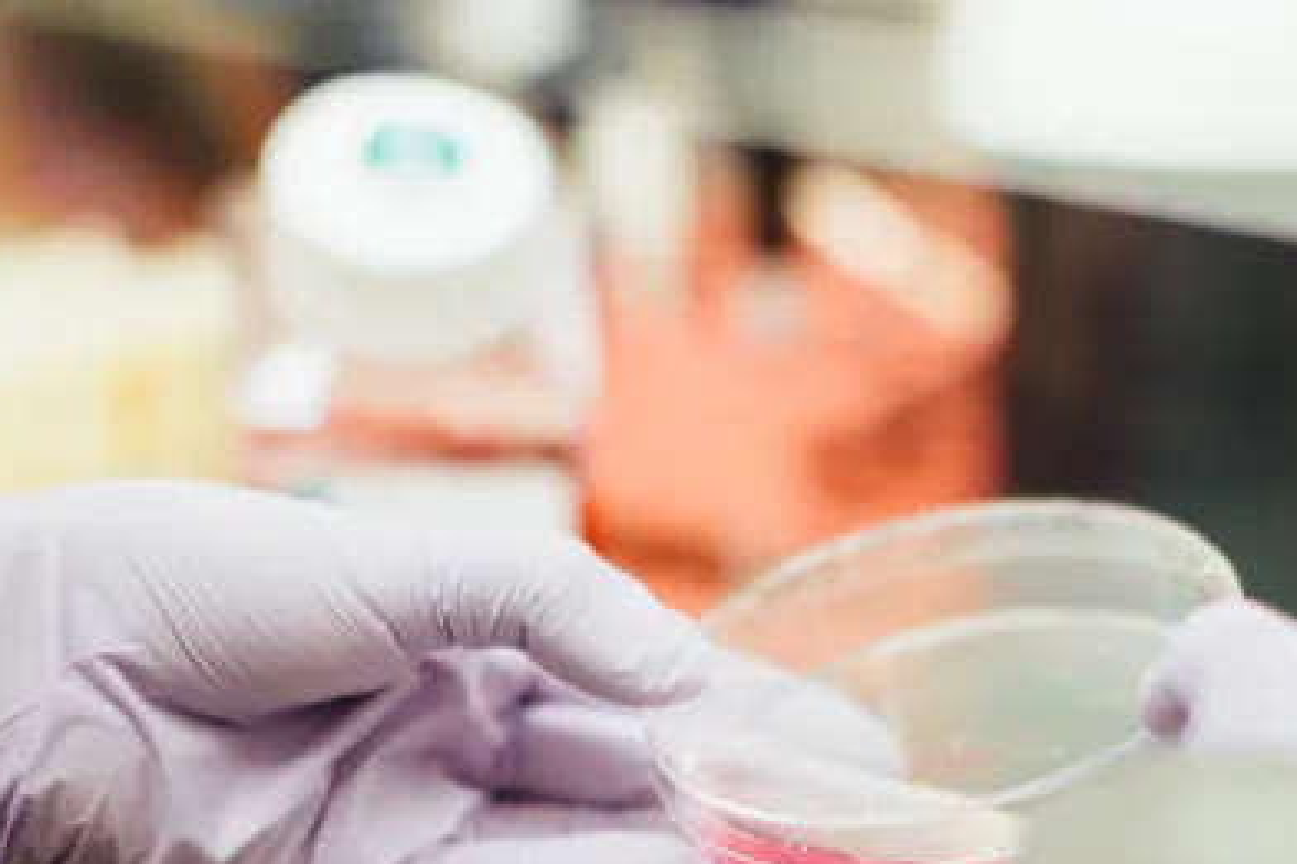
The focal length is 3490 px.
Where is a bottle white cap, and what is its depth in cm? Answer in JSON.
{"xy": [408, 216], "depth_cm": 62.4}
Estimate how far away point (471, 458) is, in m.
0.626
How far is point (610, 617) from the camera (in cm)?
48.0
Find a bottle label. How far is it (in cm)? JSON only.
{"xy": [454, 494], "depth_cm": 62.5}
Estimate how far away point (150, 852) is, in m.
0.490
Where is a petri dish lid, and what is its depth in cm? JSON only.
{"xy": [931, 680], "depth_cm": 54.1}
